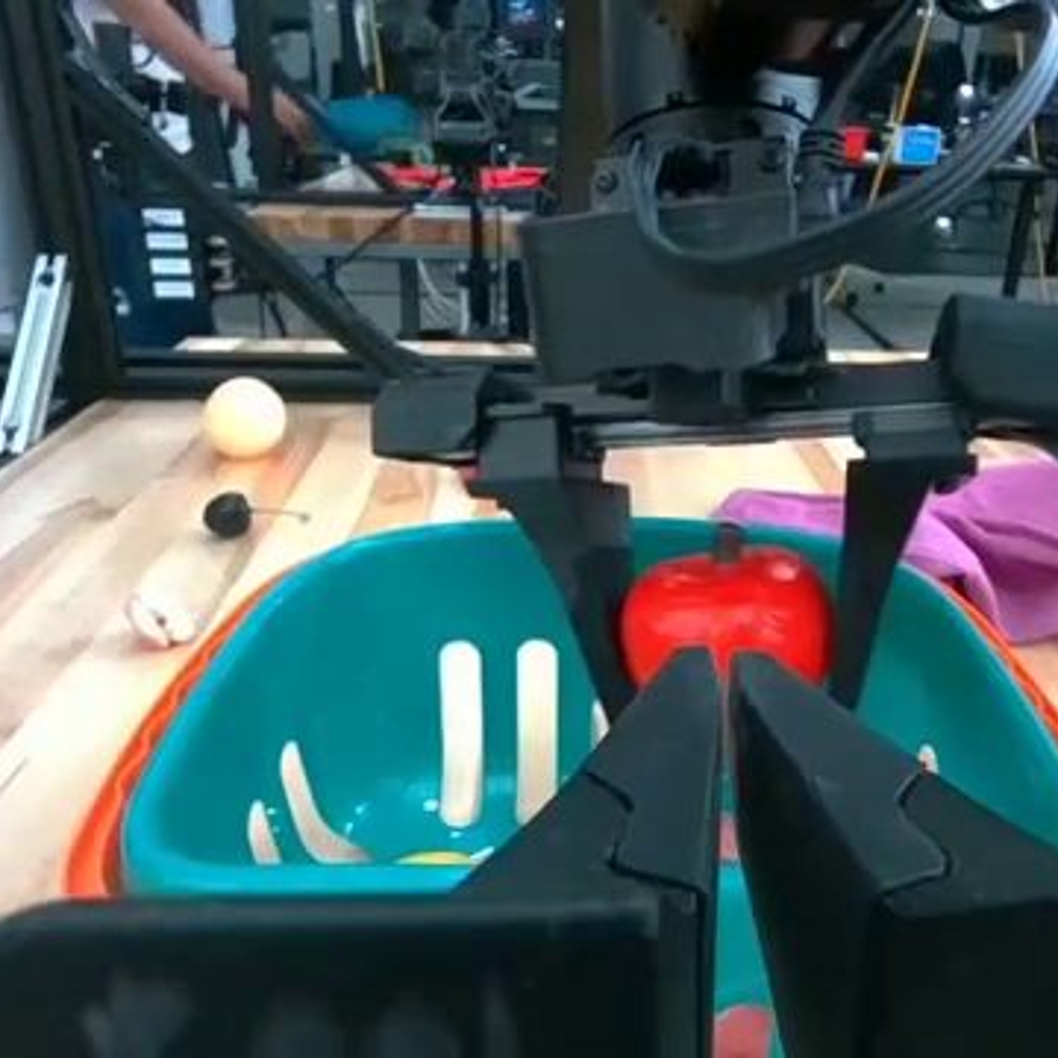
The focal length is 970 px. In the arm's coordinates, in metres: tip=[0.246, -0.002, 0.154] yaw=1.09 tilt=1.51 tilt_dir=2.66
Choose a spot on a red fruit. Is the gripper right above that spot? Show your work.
Red fruit: pixel (733, 601)
Where the gripper would land: below the picture
Gap right in the picture ≈ 0.012 m
Gap up in the picture ≈ 0.118 m
Picture right, in the arm's axes = (cos(yaw), sin(yaw)) = (cos(1.09), sin(1.09)) = (0.462, 0.887)
Picture up, in the arm's axes = (-sin(yaw), cos(yaw)) = (-0.887, 0.462)
Move = gap right × picture right + gap up × picture up = 0.012 × (0.462, 0.887) + 0.118 × (-0.887, 0.462) = (-0.099, 0.065) m
New position = tip + move = (0.246, -0.002) + (-0.099, 0.065) = (0.147, 0.063) m
Distance to move = √((-0.099)² + 0.065²) = 0.118 m
Lined up (within 0.02 m)? 0.118 ≥ 0.02, so no
